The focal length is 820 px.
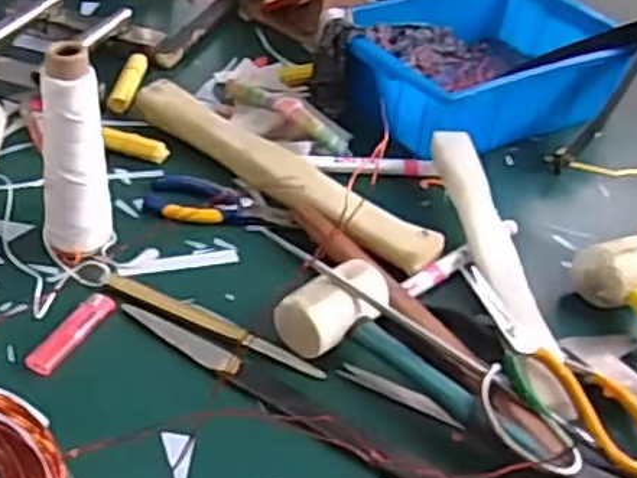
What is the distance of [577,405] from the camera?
0.567m

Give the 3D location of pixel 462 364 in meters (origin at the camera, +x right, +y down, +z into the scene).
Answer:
(0.098, 0.086, 0.580)

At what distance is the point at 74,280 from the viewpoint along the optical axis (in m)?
0.618

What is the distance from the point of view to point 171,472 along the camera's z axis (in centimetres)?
50.8

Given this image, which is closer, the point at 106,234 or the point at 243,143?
the point at 106,234

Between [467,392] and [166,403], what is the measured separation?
0.647 ft

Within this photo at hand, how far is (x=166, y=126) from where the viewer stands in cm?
78.2

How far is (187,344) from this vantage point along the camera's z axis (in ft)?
1.927

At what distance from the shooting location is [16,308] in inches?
23.27

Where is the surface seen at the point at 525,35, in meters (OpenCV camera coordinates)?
(0.247, -0.246, 1.022)

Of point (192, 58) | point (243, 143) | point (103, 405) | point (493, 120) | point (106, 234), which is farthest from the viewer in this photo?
point (192, 58)

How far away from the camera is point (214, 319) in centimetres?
60.9

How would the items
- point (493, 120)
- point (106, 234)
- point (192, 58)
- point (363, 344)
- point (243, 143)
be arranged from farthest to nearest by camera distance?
1. point (192, 58)
2. point (493, 120)
3. point (243, 143)
4. point (106, 234)
5. point (363, 344)

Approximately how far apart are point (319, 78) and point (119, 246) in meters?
0.332

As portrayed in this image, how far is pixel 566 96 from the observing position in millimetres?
885

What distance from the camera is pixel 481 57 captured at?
1003 mm

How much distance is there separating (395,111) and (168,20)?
0.454m

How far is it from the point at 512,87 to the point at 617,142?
0.267 metres

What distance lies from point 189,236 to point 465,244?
0.755 ft

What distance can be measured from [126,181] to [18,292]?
0.542ft

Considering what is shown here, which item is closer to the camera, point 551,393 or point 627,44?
point 551,393

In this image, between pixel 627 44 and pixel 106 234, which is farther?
pixel 627 44

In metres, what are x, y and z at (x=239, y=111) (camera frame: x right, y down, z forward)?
(-0.082, -0.131, 0.839)
